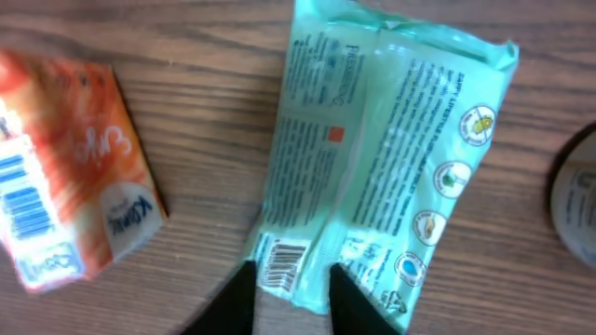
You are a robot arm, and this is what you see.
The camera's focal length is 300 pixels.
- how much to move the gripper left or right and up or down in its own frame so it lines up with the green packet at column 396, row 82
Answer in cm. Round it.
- 3 cm right, 6 cm up
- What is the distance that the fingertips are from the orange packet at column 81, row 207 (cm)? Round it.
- Approx. 7 cm
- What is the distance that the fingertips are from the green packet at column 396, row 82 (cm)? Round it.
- Approx. 7 cm
